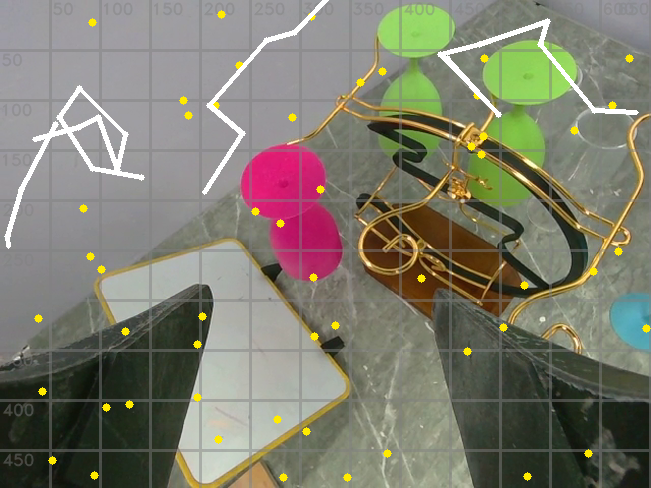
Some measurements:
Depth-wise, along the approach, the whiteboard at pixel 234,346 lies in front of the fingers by 0.139 metres.
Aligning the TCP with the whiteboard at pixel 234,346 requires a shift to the left.
